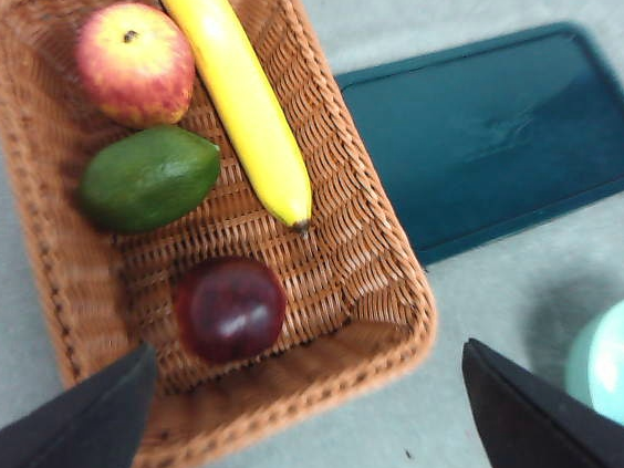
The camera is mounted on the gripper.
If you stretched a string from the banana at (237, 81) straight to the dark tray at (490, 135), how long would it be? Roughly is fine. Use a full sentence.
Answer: The straight-line distance between the banana at (237, 81) and the dark tray at (490, 135) is 21 centimetres.
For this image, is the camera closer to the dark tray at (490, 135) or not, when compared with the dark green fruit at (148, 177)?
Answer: No.
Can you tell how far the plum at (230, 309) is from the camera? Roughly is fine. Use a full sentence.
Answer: The z-distance from the camera to the plum at (230, 309) is 26 centimetres.
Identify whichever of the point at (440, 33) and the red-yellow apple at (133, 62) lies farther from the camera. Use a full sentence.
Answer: Comparing how far the point at (440, 33) and the red-yellow apple at (133, 62) are from the camera, the farther is the point at (440, 33).
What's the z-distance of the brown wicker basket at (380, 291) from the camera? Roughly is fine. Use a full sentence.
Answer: The depth of the brown wicker basket at (380, 291) is 31 centimetres.
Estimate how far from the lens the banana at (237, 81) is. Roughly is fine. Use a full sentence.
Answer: Along the camera's viewing axis, the banana at (237, 81) is 32 centimetres out.
